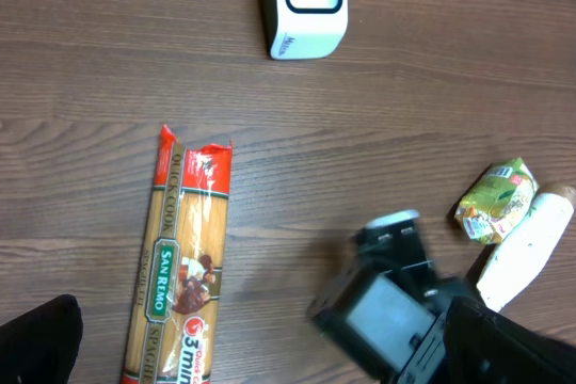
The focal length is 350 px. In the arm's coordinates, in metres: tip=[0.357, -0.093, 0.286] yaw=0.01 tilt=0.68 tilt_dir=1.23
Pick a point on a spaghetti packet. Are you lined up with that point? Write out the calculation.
Spaghetti packet: at (172, 334)
Where the gripper would land if lowered vertically: (184, 272)
Error right in the picture ≈ -0.009 m
Error up in the picture ≈ -0.058 m
Picture right, in the arm's axes = (cos(yaw), sin(yaw)) = (cos(0.01), sin(0.01)) = (1.000, 0.010)
Picture up, in the arm's axes = (-sin(yaw), cos(yaw)) = (-0.010, 1.000)
Move = error right × picture right + error up × picture up = -0.009 × (1.000, 0.010) + (-0.058) × (-0.010, 1.000) = (-0.008, -0.058) m
Goal = tip + move = (0.357, -0.093) + (-0.008, -0.058) = (0.349, -0.151) m
Distance to move = √((-0.008)² + (-0.058)²) = 0.059 m
Lined up (within 0.02 m)? 0.059 ≥ 0.02, so no
